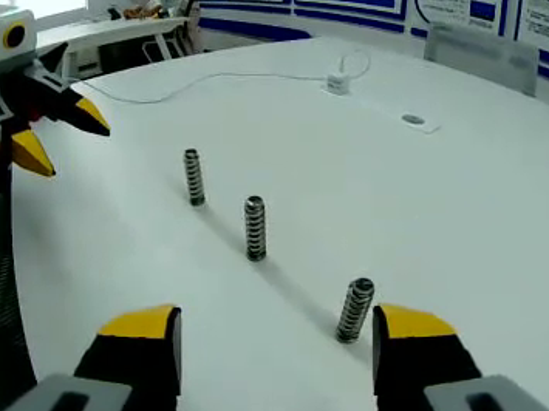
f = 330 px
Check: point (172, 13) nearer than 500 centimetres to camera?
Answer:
yes
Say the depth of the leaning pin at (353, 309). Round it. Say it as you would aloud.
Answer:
nineteen centimetres
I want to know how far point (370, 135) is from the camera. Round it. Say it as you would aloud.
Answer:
forty-six centimetres
